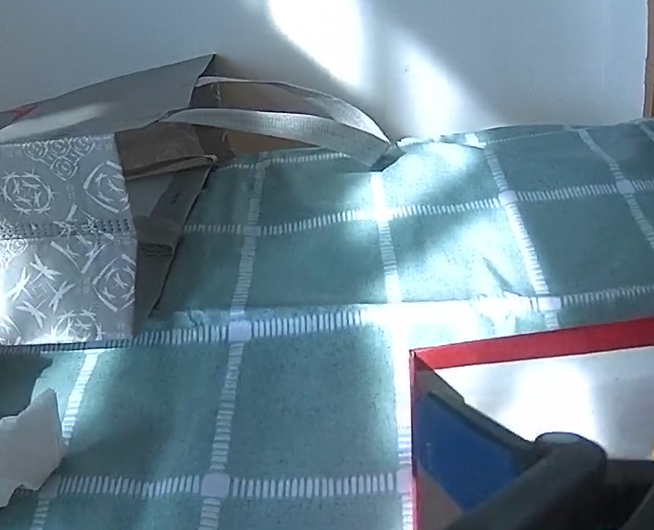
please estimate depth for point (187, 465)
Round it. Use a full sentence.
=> Seen from the camera, point (187, 465) lies at a depth of 32 centimetres.
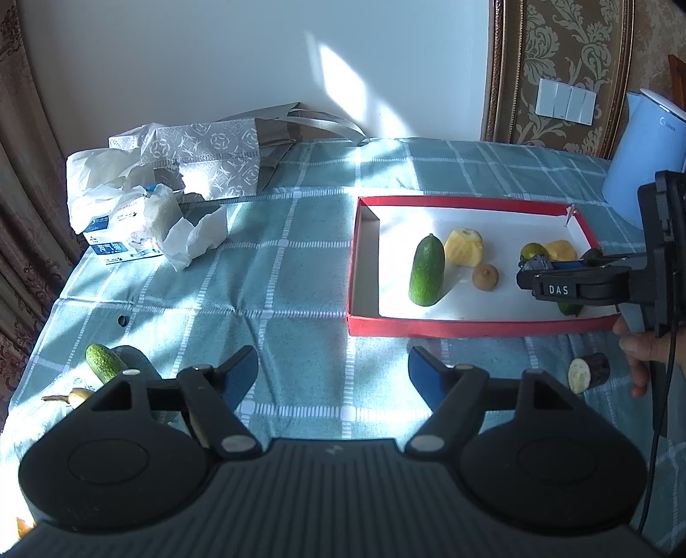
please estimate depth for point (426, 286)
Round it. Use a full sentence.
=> Seen from the camera, point (426, 286) lies at a depth of 30 centimetres.
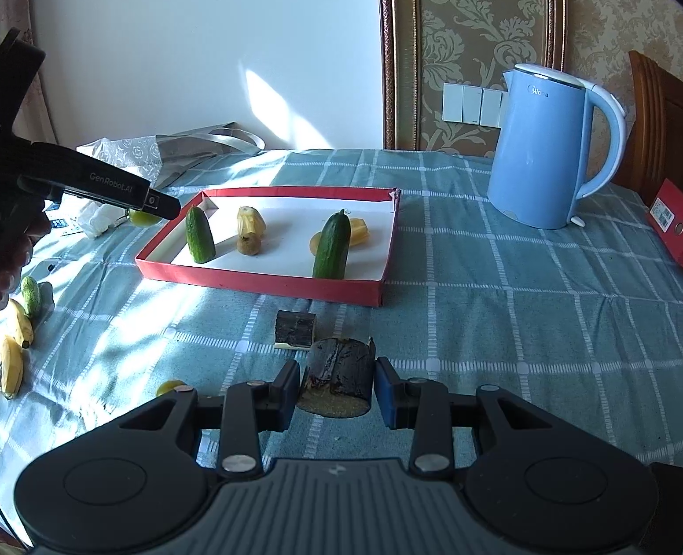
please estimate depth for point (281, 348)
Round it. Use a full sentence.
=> Seen from the camera, point (281, 348) lies at a depth of 30 centimetres.
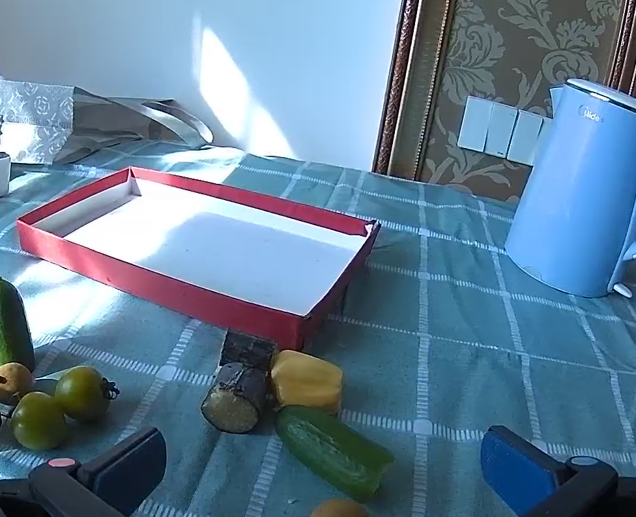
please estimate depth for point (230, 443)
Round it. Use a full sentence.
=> Seen from the camera, point (230, 443) lies at a depth of 28 centimetres.
